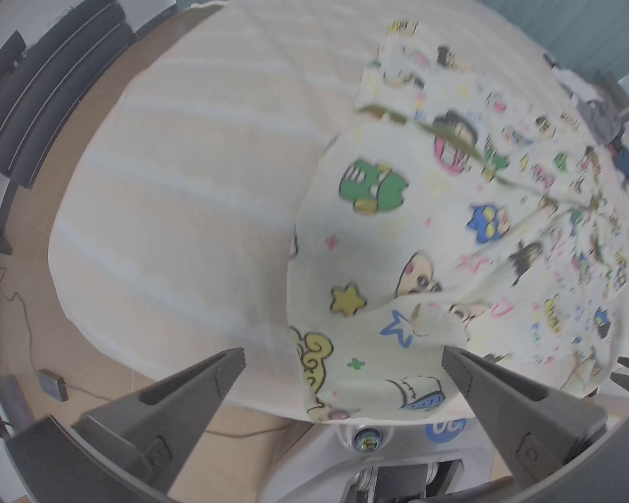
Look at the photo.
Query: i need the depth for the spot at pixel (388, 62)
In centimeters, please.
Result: Approximately 18 cm
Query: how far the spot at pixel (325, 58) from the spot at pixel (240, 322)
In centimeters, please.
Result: Approximately 28 cm
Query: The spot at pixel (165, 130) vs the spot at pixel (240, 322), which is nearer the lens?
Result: The spot at pixel (240, 322)
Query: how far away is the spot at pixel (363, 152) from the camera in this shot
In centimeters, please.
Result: Approximately 15 cm
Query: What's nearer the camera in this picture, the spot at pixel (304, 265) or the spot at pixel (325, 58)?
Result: The spot at pixel (304, 265)
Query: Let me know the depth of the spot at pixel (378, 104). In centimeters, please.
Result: Approximately 16 cm
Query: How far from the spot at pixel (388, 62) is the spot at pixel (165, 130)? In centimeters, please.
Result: Approximately 25 cm
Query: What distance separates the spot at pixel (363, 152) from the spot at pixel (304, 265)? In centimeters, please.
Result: Approximately 10 cm
